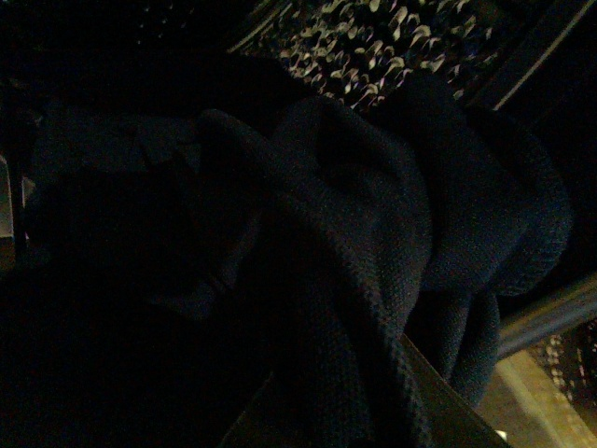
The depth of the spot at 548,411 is 19 inches.
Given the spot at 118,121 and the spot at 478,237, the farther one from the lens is the spot at 118,121.
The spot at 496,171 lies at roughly 4 inches from the camera.
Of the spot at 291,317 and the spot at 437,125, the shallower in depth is the spot at 291,317.
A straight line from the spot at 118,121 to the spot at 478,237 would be 10 inches long.
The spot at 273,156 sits 4 inches from the camera.
